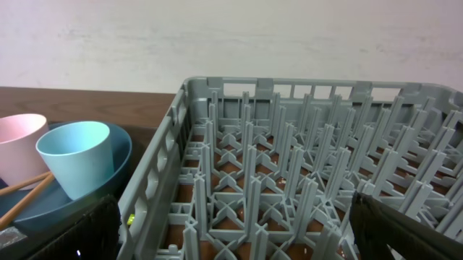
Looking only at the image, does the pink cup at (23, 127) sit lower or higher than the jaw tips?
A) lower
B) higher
B
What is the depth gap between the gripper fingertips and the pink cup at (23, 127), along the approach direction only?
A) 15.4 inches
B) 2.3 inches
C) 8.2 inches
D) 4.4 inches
C
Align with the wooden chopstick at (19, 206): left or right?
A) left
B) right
A
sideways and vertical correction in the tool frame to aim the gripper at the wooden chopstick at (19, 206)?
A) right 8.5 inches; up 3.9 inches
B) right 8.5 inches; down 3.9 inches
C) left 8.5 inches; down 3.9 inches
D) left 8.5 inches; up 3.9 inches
C
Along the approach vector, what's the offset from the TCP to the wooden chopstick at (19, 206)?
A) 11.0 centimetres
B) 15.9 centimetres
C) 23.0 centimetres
A
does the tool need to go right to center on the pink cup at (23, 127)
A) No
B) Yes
A
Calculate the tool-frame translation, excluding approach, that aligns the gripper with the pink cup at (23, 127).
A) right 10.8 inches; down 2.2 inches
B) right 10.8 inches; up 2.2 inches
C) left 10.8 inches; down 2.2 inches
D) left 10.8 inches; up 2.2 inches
C
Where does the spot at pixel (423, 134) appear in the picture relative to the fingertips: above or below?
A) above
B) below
A
